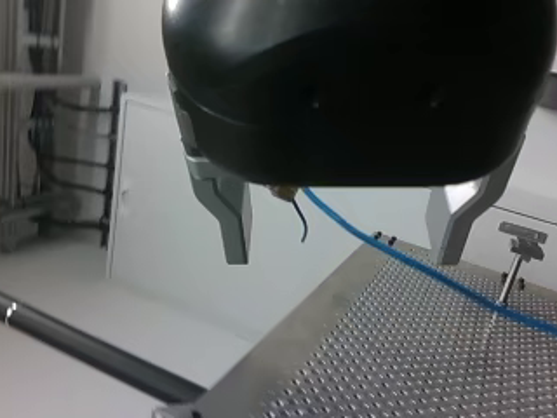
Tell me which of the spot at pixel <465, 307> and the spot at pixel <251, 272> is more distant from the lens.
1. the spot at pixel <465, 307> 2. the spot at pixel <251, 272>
2.
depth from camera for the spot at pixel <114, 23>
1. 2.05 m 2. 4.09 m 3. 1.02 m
1.
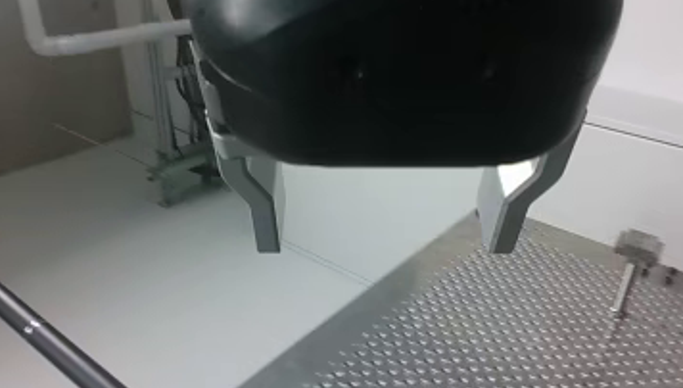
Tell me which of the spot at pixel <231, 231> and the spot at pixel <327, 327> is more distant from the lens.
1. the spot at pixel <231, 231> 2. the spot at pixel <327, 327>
1.
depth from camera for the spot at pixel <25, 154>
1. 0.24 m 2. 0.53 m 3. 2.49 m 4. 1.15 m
3.
